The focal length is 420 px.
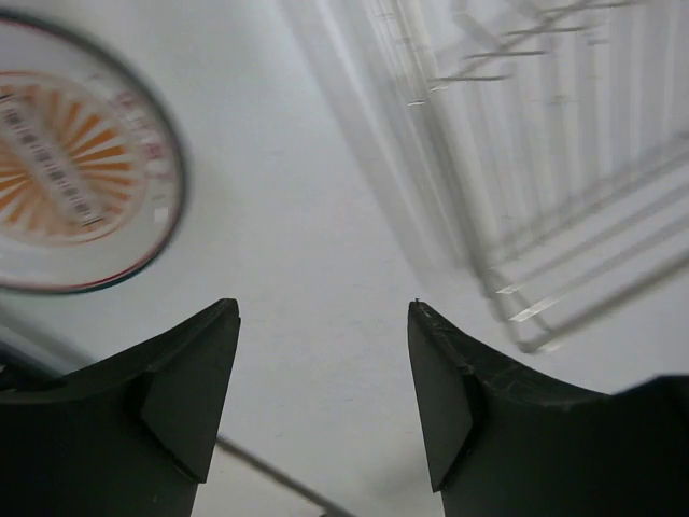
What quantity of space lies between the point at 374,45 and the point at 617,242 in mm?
377

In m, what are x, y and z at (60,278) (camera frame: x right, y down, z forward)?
(-0.212, 0.012, 0.322)

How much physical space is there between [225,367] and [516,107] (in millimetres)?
326

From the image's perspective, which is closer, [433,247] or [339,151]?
[339,151]

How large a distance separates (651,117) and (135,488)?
49.5 cm

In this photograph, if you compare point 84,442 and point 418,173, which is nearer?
point 84,442

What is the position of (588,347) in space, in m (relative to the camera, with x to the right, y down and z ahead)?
(0.356, 0.120, 0.592)

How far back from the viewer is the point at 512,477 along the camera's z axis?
0.064m

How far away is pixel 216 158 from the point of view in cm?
30.5

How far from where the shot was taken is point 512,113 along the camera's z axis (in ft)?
1.154

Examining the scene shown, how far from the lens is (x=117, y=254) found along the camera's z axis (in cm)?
32.4

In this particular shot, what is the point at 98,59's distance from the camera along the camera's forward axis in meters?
0.252

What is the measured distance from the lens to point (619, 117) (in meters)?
0.385

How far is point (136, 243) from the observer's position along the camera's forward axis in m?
0.324

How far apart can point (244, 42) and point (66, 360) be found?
0.995 ft

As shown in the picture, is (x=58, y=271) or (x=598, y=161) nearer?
(x=58, y=271)

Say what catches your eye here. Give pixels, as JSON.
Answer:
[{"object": "silver wire dish rack", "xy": [549, 151]}]

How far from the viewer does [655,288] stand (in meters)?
0.356
